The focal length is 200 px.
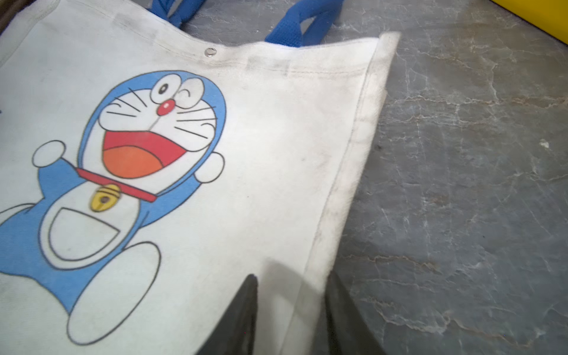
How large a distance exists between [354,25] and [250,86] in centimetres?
14.2

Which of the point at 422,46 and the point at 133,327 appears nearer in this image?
the point at 133,327

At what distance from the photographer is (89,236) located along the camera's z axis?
118 mm

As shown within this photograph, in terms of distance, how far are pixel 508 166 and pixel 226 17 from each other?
0.956 feet

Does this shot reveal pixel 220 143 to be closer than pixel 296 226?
No

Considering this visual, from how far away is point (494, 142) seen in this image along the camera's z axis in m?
0.154

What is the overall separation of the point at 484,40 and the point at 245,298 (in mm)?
287

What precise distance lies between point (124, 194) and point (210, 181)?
0.056 metres

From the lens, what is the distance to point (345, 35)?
0.672ft

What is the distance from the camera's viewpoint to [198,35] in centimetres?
21.3

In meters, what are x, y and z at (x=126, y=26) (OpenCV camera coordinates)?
(-0.154, -0.129, 0.189)

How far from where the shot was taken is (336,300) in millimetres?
76

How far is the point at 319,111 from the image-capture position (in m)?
0.134

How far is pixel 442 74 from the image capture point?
0.592 ft

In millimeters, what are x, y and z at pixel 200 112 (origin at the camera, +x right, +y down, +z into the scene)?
(-65, -42, 147)

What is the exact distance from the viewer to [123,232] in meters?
0.118

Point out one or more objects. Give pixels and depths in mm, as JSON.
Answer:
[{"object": "metal snap", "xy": [210, 52], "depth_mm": 175}]

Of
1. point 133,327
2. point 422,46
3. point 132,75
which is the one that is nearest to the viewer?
point 133,327
